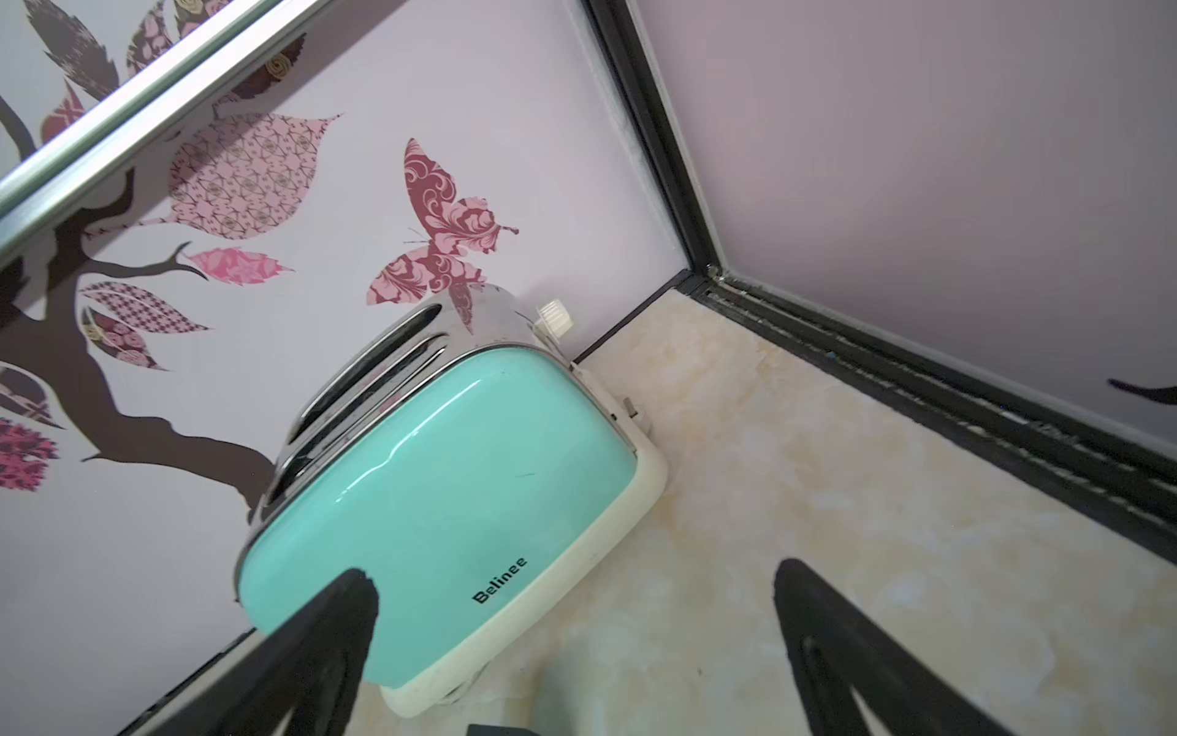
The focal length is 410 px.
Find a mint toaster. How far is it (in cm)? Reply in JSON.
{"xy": [446, 497], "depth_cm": 25.9}
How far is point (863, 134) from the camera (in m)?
0.28
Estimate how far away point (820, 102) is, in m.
0.29
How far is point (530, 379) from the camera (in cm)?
25.3
